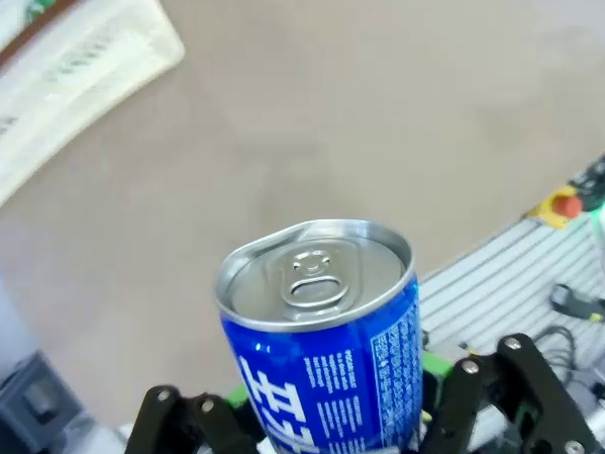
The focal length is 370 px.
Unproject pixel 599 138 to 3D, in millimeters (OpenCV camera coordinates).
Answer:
(446, -135, 408)

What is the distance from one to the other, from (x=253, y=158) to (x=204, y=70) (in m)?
0.111

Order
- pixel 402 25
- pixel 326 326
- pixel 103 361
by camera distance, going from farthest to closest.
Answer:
pixel 103 361
pixel 402 25
pixel 326 326

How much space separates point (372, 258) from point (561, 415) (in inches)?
2.77

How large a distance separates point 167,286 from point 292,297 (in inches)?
13.61

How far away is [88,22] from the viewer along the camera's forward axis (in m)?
0.332

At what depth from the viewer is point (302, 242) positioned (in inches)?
4.53

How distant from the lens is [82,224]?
14.89 inches

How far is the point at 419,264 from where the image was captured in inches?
16.34

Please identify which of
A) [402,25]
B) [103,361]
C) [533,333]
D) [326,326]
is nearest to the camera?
[326,326]

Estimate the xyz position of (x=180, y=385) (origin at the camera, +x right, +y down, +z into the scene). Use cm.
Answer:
(-15.6, 20.1, 41.8)

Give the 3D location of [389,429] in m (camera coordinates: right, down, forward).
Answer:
(0.025, 0.059, 0.093)

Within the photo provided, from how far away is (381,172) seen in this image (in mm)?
395

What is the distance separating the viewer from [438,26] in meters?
0.370

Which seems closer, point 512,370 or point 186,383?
point 512,370

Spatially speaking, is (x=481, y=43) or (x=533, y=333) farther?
(x=533, y=333)

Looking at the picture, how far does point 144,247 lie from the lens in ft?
1.272

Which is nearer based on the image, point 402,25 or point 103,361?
point 402,25

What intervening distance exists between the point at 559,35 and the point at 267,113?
43.4 centimetres

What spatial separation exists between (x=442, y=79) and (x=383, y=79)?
0.244 feet

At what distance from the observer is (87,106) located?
0.350 m

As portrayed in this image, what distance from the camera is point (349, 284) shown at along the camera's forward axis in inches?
3.63

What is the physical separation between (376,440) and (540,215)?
575mm
